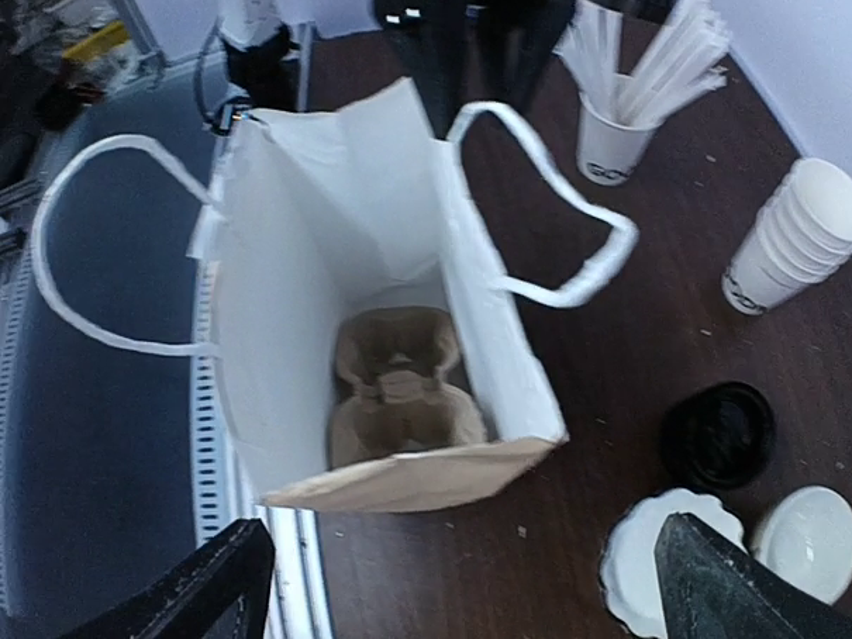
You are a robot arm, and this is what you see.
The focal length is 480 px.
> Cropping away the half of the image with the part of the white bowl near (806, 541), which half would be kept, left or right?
Left
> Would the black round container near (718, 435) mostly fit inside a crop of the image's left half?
No
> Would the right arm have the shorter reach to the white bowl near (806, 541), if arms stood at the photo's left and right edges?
Yes
